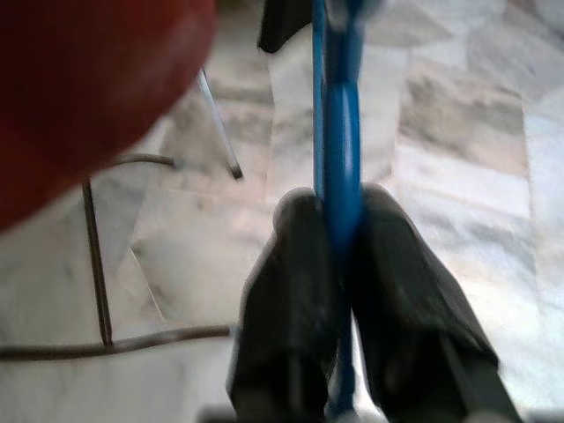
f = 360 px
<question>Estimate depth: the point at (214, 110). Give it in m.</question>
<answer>It's roughly 0.820 m from the lens.</answer>
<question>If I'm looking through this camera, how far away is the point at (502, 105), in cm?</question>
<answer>Looks like 94.2 cm.</answer>
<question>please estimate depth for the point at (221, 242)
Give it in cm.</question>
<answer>About 80.1 cm from the camera.</answer>
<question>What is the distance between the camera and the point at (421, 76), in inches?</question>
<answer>40.3 in from the camera.</answer>
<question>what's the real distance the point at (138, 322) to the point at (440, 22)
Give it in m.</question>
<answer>Roughly 1.233 m in a straight line.</answer>
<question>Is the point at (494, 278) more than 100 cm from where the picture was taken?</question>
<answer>no</answer>
